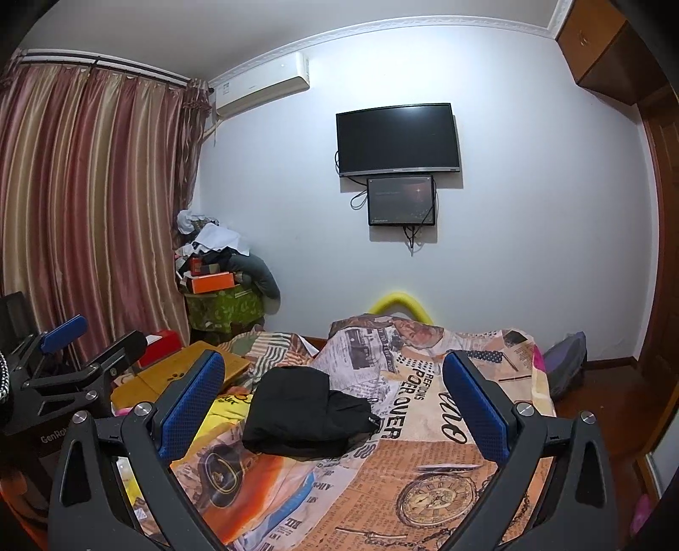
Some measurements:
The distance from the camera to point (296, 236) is 1.76m.
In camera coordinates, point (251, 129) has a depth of 1.71m.
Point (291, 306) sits 1.90m from the camera.
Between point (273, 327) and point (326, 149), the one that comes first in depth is point (326, 149).
